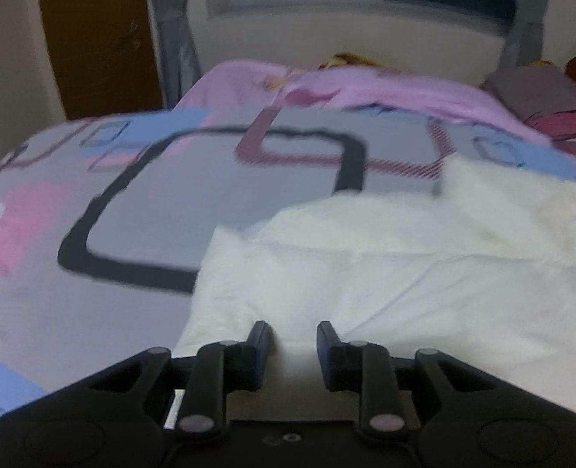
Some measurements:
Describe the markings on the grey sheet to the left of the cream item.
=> It has thick, dark curved and straight lines, with some blue and pink patches.
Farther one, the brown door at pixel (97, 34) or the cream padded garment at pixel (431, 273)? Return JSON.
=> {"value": "brown door"}
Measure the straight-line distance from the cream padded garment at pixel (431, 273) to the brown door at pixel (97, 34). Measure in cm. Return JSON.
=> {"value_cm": 215.6}
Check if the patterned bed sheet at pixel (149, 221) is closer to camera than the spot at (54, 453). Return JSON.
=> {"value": false}
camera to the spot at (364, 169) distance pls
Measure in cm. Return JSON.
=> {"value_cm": 31.4}
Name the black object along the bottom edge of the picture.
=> A robot gripper
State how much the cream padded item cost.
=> Can't tell from the photo
